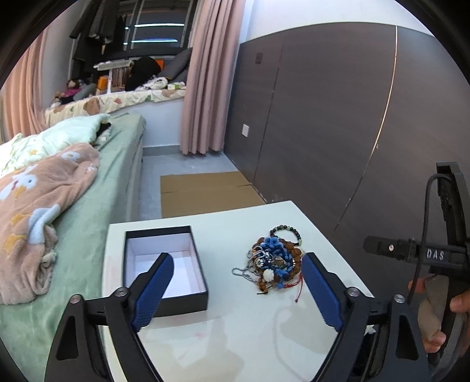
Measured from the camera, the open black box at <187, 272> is 10.2 in away.
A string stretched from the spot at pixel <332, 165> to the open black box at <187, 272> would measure 27.9 in.
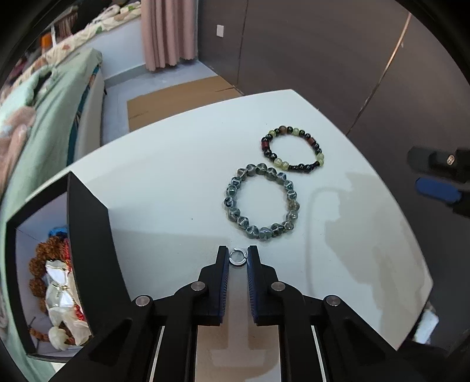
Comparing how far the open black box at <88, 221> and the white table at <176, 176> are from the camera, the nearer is the open black box.
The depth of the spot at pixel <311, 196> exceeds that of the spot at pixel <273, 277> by 2.6 in.
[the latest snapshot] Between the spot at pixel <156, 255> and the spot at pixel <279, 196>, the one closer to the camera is the spot at pixel <156, 255>.
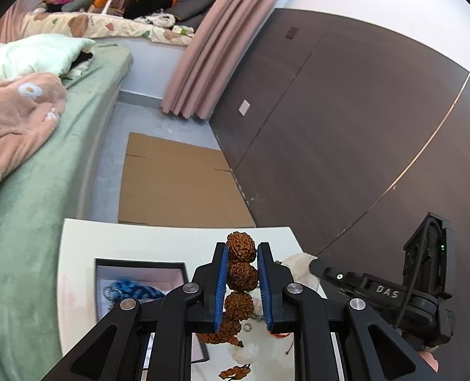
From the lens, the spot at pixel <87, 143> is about 15.9 in away.
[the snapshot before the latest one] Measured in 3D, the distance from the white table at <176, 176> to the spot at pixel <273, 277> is 4.5 in.
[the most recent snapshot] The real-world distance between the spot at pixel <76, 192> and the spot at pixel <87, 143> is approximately 5.6 in.
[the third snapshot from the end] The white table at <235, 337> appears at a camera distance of 7.4 in.
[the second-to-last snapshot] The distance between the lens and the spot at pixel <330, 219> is 5.7 in.
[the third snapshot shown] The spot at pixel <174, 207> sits 36.3 in from the camera.
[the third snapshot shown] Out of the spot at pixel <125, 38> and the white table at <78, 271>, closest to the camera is the white table at <78, 271>.
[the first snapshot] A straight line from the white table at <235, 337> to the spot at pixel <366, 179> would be 26.0 in long.
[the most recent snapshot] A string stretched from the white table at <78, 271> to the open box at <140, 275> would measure 3.4 in.
